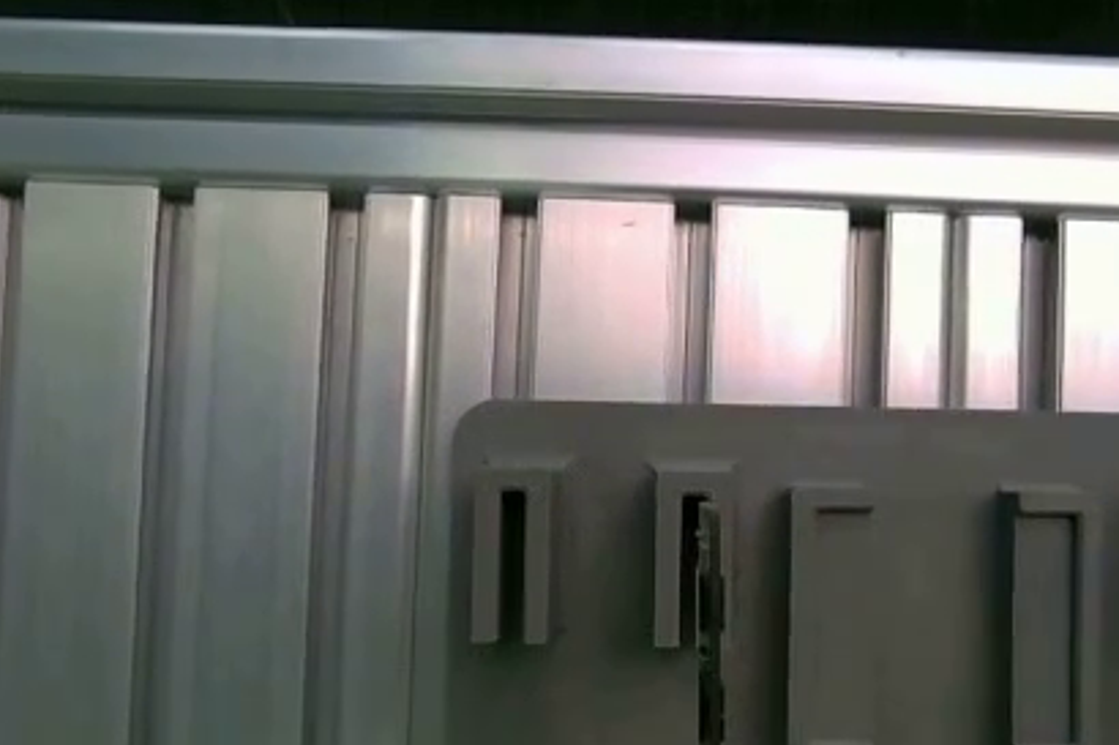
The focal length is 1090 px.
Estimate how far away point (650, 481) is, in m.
0.235
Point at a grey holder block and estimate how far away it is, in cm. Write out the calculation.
Location: (1049, 519)
Endpoints: (1011, 629), (1098, 629)
Apparent size = 1098 − 1011 = 87 px
Real size ≈ 1.8 cm
Distance from the camera = focal length × real size ÷ apparent size = 1090 × 1.8 ÷ 87 = 22.6 cm
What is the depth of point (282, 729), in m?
0.240
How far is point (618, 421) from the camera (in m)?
0.236
